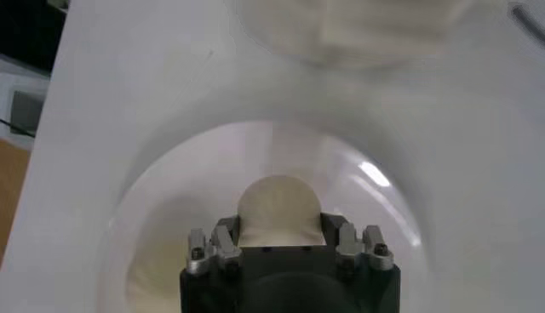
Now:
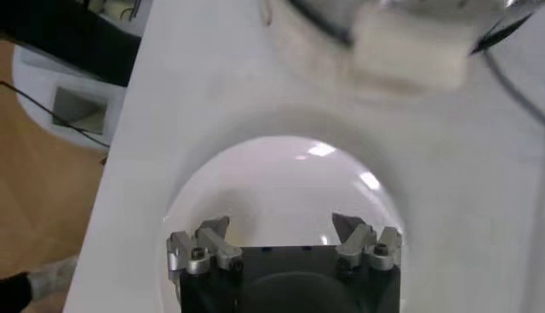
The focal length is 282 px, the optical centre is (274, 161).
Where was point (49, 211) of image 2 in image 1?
hidden
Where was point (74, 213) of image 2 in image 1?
hidden
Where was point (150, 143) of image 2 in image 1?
[83, 141]
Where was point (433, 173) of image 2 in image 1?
[448, 157]
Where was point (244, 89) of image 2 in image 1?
[203, 66]
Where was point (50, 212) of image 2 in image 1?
hidden
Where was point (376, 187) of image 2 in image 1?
[380, 179]
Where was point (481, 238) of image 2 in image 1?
[515, 236]
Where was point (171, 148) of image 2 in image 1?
[112, 146]
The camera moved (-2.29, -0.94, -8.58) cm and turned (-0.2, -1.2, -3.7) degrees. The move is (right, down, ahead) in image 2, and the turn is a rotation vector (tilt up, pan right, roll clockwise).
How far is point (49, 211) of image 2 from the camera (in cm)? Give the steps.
Same point in image 1: hidden, so can't triangulate
Depth by eye ≈ 111.9 cm
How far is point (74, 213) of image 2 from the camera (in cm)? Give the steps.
Same point in image 1: hidden, so can't triangulate
Depth by eye ≈ 112.0 cm
